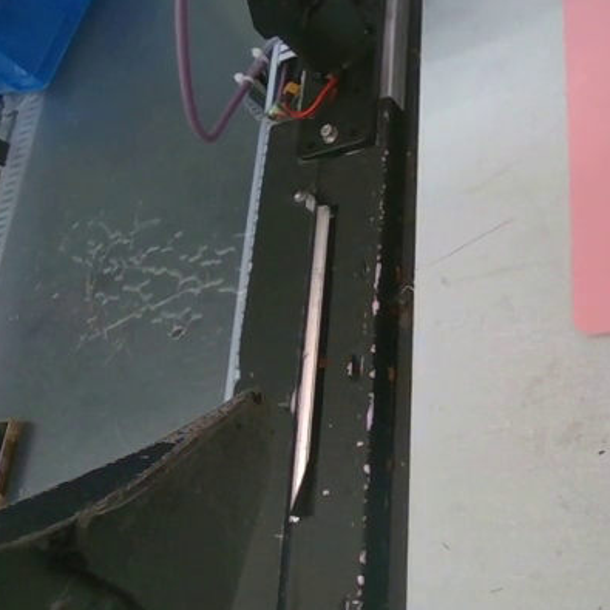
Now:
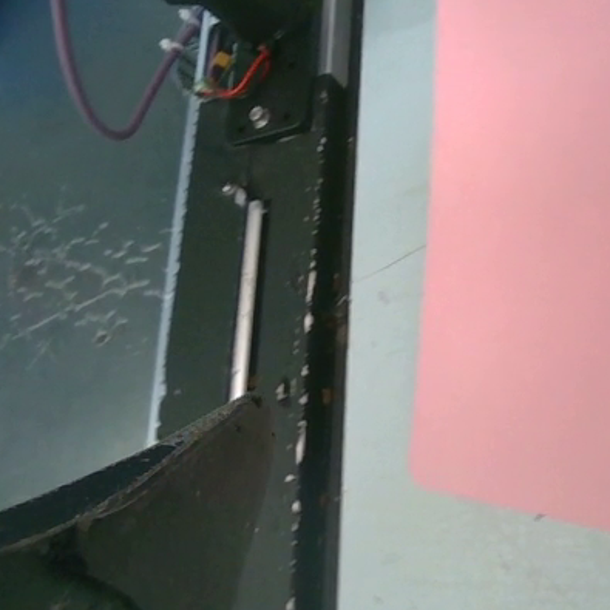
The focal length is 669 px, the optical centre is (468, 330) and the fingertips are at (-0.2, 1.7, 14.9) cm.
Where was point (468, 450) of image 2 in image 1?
[529, 404]
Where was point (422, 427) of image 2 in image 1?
[485, 387]
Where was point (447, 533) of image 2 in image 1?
[509, 481]
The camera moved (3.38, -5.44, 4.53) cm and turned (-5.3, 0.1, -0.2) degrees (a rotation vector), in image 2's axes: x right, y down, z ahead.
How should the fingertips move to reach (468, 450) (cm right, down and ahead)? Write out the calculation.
Match in image 1: (529, 404)
Lens distortion: small
Corrected for the turn = (529, 404) rotated by (5.3, -0.1, 0.2) degrees = (527, 342)
Parallax in y = 342 - 450 = -108 px
Pixels from centre = 342 - 330 = 12 px
Depth = (focal length * move down - pixels from centre * move ahead) / parallax = (669 * (-5.44) - 12 * 4.53) / (-108) = (-3639.36 - 54.36) / (-108) = -3693.72 / (-108) = 34.2 cm
Right of the camera = (x - centre x) * depth / focal length = (468 - 468) * 34.2 / 669 = 0.0 cm
Down from the camera = (y - centre y) * depth / focal length = (450 - 330) * 34.2 / 669 = 6.1 cm
From the fingertips = (right, down, depth) - fingertips = (0.0, 6.1, 34.2) - (-0.2, 1.7, 14.9) = (0.2, 4.4, 19.3) cm
Between the fingers? no
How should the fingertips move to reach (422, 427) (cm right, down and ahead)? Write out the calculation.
Match in image 1: (485, 387)
Lens distortion: small
Corrected for the turn = (485, 387) rotated by (5.3, -0.1, 0.2) degrees = (484, 325)
Parallax in y = 325 - 427 = -102 px
Pixels from centre = 325 - 330 = -5 px
Depth = (focal length * move down - pixels from centre * move ahead) / parallax = (669 * (-5.44) - (-5) * 4.53) / (-102) = (-3639.36 - (-22.65)) / (-102) = -3616.71 / (-102) = 35.5 cm
Right of the camera = (x - centre x) * depth / focal length = (422 - 468) * 35.5 / 669 = -2.4 cm
Down from the camera = (y - centre y) * depth / focal length = (427 - 330) * 35.5 / 669 = 5.1 cm
From the fingertips = (right, down, depth) - fingertips = (-2.4, 5.1, 35.5) - (-0.2, 1.7, 14.9) = (-2.2, 3.4, 20.6) cm
Between the fingers? no
